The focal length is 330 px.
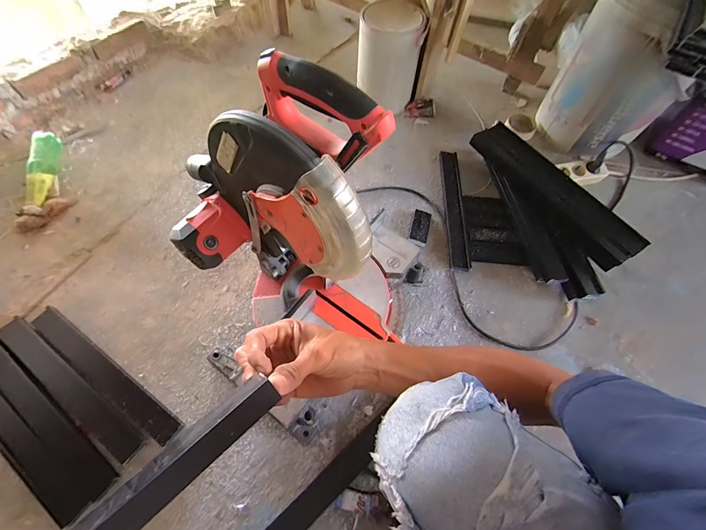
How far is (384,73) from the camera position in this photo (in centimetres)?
88.4

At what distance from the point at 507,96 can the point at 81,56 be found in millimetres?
1261

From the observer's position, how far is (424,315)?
2.357 feet

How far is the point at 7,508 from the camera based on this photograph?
52.2 cm

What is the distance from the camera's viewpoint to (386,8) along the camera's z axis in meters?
0.863

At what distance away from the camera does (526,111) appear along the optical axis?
1035 millimetres

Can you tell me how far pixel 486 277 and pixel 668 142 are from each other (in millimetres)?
646

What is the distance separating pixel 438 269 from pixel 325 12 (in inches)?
44.04

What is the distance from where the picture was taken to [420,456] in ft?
0.776

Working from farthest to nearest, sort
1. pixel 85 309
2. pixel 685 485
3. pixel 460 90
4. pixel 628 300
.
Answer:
pixel 460 90 > pixel 628 300 > pixel 85 309 > pixel 685 485

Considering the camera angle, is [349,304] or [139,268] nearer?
[349,304]

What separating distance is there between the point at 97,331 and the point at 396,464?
2.278 feet

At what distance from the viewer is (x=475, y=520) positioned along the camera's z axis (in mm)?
222

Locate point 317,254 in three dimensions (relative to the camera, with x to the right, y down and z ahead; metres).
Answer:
(-0.048, -0.014, 0.443)

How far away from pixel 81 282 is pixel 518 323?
0.947 m

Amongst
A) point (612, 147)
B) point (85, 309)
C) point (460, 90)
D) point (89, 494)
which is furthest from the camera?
point (460, 90)

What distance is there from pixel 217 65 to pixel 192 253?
2.793 feet

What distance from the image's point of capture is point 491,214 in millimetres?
826

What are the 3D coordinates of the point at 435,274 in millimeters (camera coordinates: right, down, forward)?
(189, 23, 761)

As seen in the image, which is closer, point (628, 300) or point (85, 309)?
point (85, 309)

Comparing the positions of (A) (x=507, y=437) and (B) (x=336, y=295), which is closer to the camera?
(A) (x=507, y=437)

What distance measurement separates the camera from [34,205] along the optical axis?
74.9 cm

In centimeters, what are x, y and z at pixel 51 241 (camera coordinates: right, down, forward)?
(-68.8, -5.3, 74.3)
